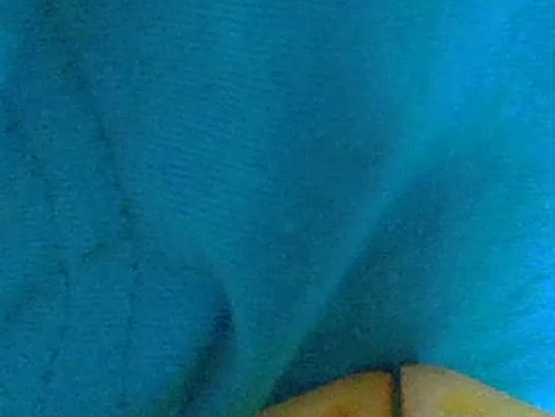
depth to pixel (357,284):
8.7 cm
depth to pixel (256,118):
7.5 cm
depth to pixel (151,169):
7.8 cm
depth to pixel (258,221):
8.0 cm
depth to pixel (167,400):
9.0 cm
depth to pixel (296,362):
9.2 cm
